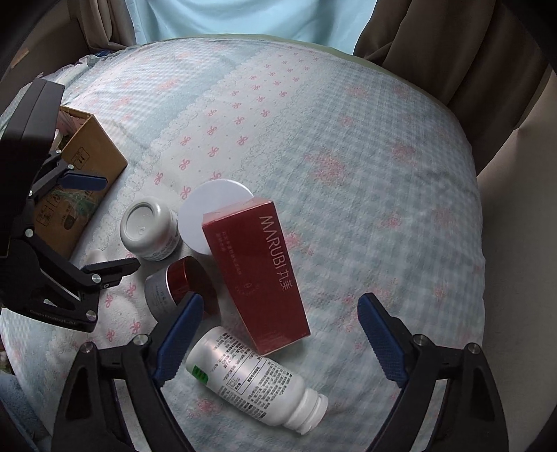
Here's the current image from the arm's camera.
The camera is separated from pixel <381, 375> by 14 centimetres.
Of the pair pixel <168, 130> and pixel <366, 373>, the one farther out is pixel <168, 130>.
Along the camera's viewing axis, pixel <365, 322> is 10 centimetres out.
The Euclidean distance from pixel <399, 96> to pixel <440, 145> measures 13 centimetres.
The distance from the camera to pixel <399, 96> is 29 centimetres.
